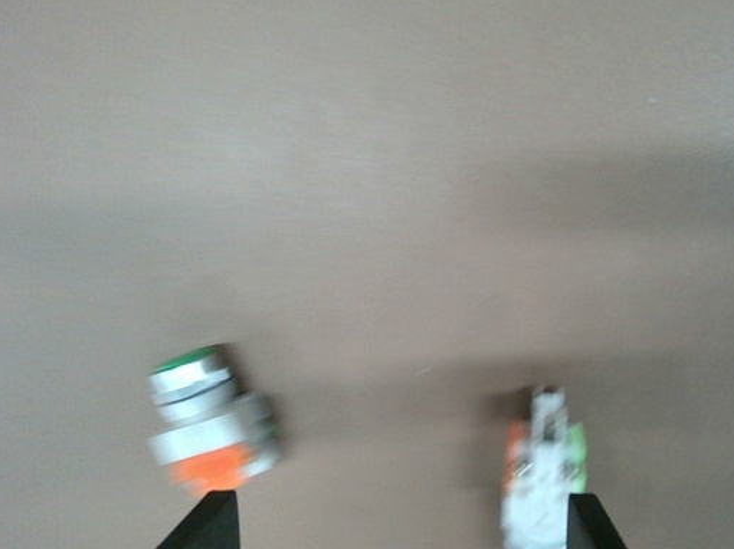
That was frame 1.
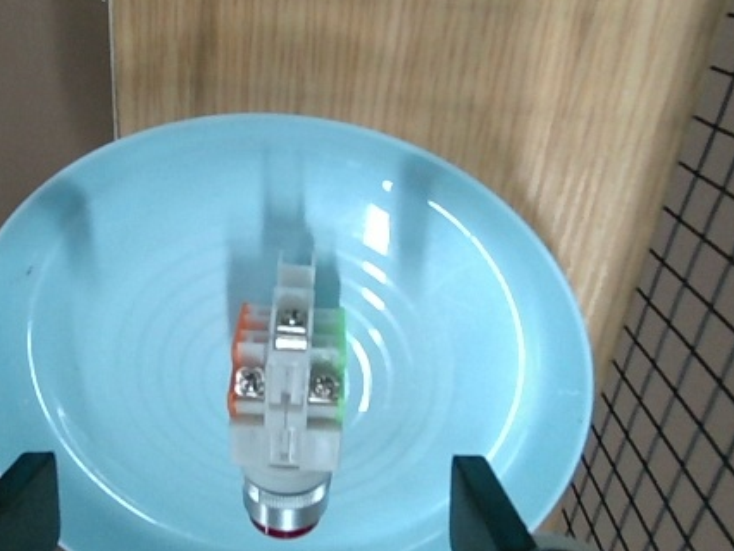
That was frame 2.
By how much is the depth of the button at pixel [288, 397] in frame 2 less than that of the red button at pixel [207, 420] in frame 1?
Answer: 0.076 meters.
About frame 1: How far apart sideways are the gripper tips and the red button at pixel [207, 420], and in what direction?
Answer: 0.091 meters left.
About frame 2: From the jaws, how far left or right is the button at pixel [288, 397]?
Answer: 0.008 meters right.
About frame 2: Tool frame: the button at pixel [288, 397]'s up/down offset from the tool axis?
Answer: 0.022 meters up.
